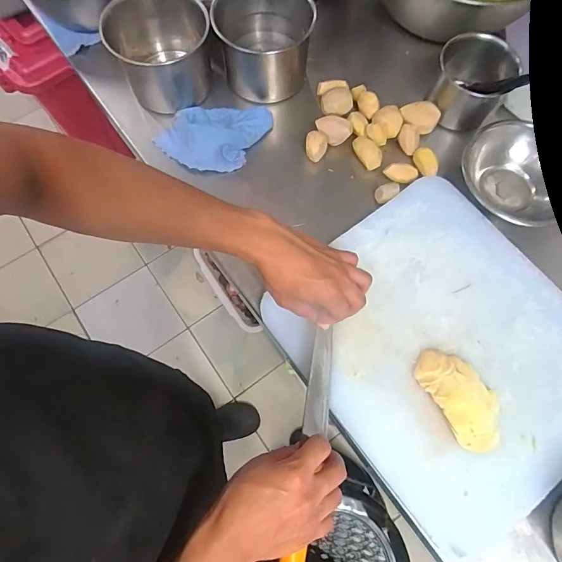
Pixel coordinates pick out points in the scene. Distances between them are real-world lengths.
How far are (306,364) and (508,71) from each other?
1.715ft

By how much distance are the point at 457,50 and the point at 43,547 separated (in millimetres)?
741

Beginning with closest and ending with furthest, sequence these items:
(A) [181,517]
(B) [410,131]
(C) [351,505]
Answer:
(A) [181,517] → (B) [410,131] → (C) [351,505]

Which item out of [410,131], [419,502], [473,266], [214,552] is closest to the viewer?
[214,552]

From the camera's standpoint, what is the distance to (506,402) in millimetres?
457

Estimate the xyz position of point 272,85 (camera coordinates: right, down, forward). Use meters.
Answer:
(-0.014, -0.314, 0.598)

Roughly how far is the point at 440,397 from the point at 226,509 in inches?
10.70

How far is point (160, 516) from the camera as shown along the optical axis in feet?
1.120

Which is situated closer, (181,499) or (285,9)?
(181,499)

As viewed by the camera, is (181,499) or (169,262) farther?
(169,262)

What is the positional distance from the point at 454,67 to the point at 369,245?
1.114 feet

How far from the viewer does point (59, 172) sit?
0.318 m

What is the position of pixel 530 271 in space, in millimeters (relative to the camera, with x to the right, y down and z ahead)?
(341, -13, 509)

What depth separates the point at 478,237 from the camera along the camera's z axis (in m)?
0.522

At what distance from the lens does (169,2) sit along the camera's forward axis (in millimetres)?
586

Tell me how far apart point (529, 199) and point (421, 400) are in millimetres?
348

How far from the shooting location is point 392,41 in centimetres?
69.4

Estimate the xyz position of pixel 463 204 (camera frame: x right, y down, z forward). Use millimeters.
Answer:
(262, -110, 533)

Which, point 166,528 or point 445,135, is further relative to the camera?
point 445,135

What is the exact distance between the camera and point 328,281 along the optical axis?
1.287ft

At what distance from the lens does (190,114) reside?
611mm

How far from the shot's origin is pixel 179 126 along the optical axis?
59.7 cm

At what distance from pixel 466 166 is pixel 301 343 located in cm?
36.5
